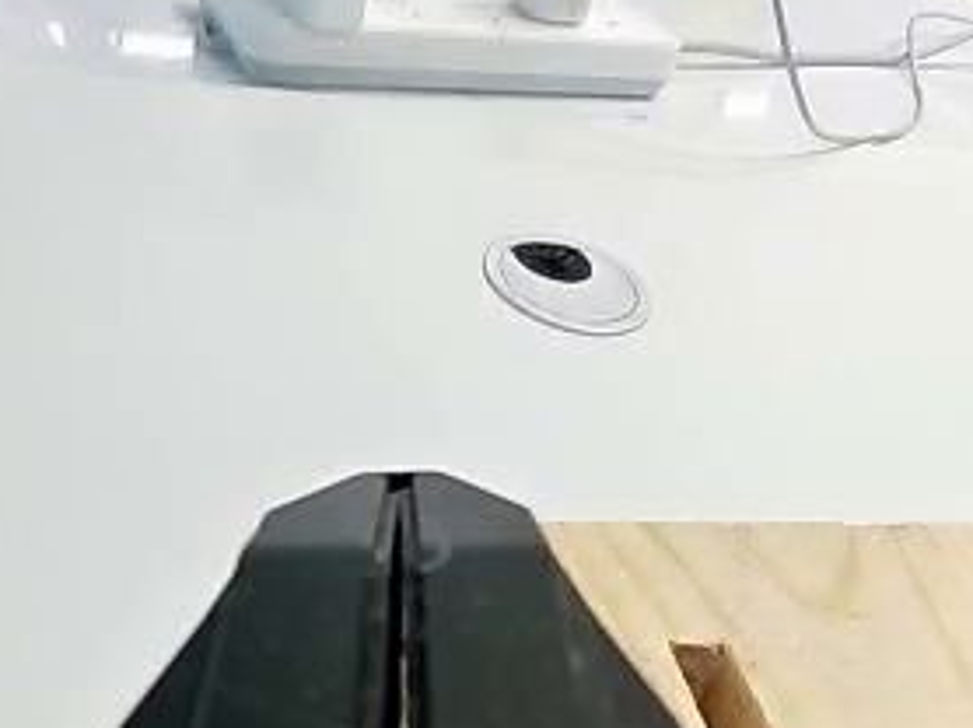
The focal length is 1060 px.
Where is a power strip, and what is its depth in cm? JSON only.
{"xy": [442, 29], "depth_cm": 45.9}
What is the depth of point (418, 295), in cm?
33.8
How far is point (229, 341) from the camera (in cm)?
30.0
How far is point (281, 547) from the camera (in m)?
0.080
